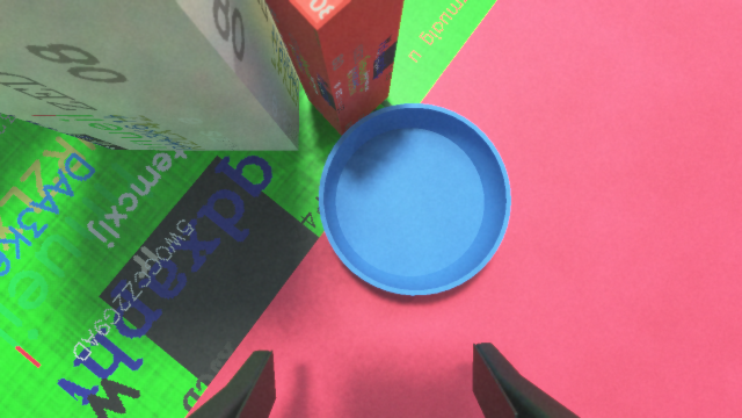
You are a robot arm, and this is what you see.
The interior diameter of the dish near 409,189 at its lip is 7.5 cm.
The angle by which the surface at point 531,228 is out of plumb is 90 deg.
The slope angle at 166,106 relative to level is 90 deg.
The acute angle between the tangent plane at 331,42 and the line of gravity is 0 deg.
